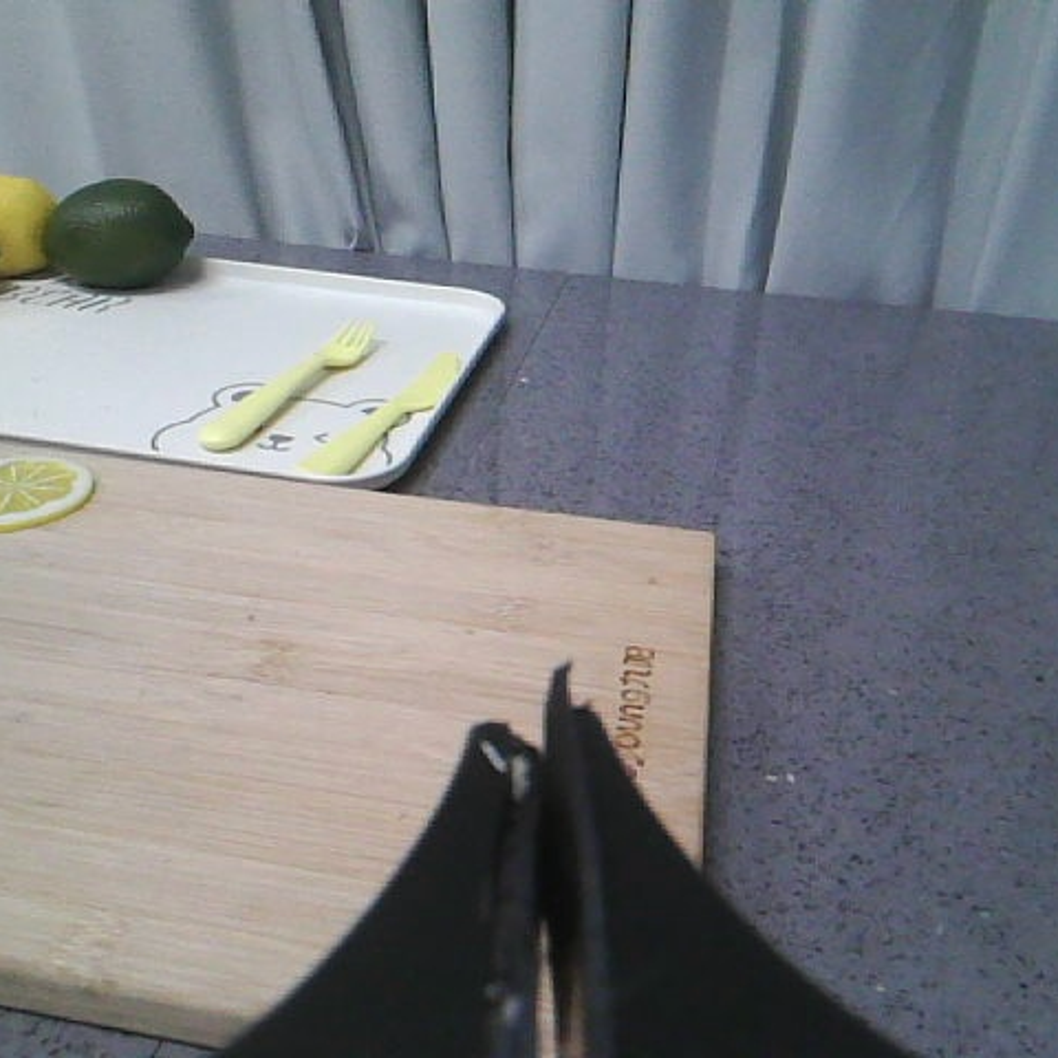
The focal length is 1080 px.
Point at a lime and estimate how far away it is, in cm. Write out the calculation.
Position in the image: (120, 232)
Opposite edges: (119, 179), (119, 287)
Size in the image = 287 - 179 = 108 px
Physical size ≈ 6.6 cm
Depth = focal length · physical size / size in the image = 1080 · 6.6 / 108 = 66.0 cm
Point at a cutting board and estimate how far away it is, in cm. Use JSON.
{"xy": [139, 739], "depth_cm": 32.5}
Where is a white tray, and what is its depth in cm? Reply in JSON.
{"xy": [56, 362], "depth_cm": 59.6}
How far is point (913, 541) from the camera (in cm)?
47.8
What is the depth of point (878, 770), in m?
0.35
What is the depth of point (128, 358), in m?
0.61
